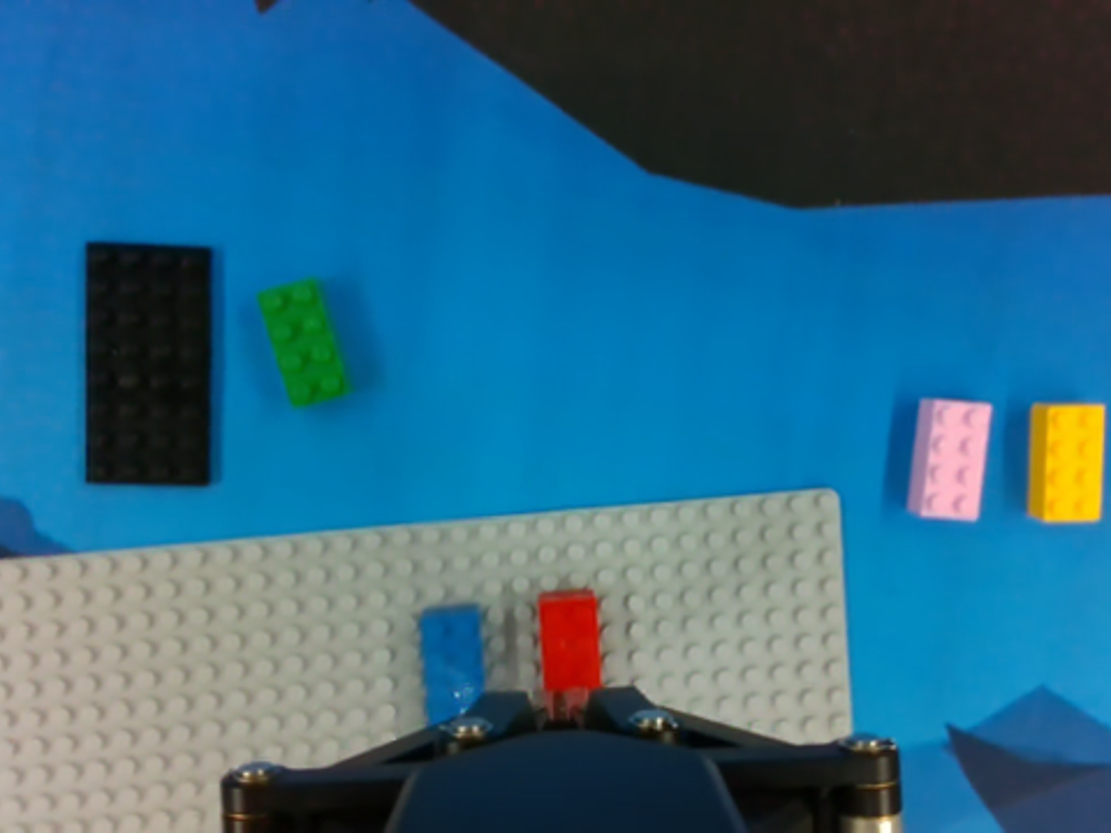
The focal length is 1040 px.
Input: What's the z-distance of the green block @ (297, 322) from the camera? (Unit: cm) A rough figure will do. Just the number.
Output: 28
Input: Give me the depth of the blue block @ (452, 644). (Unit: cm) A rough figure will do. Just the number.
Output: 28
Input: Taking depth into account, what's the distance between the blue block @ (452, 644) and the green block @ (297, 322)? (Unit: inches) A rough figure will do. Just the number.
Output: 4
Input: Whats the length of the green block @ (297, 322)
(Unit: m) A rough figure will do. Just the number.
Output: 0.03
